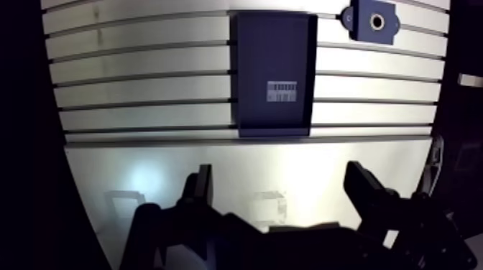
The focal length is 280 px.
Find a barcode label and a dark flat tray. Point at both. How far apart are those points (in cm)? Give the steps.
Barcode label: at (282, 90), depth: about 45.9 cm
Dark flat tray: at (259, 57), depth: about 43.4 cm
Gap across the image: about 6.6 cm
Depth gap = 45.9 - 43.4 = 2.5 cm
Total distance = sqrt(gap across the image^2 + depth gap^2) = sqrt(6.6^2 + 2.5^2) = 7.1 cm
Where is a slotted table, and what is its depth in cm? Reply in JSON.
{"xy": [144, 86], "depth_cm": 46.1}
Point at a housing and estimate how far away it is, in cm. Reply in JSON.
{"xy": [369, 22], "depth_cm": 38.6}
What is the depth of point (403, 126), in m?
0.498
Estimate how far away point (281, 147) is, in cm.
50.4
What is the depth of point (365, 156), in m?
0.514
